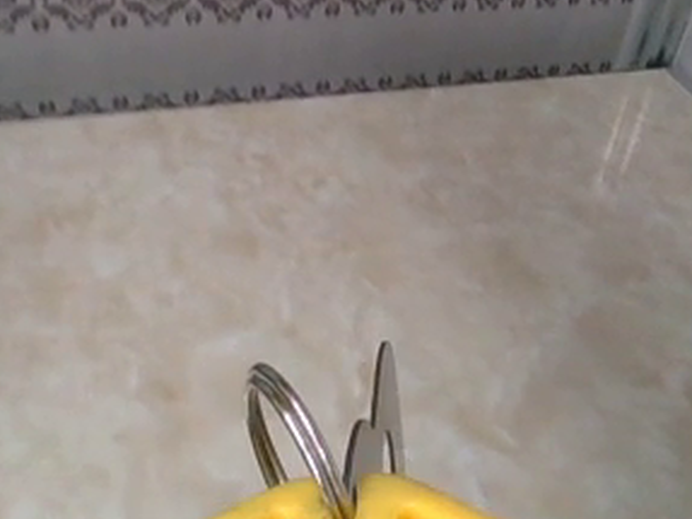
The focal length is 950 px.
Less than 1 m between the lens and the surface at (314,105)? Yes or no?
yes
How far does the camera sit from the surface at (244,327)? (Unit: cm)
56.7 cm
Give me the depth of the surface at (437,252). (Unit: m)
0.639 m
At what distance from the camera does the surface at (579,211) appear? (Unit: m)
0.693 m
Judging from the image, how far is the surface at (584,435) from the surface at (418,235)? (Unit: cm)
18.0 cm
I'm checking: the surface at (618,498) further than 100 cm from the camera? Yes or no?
no
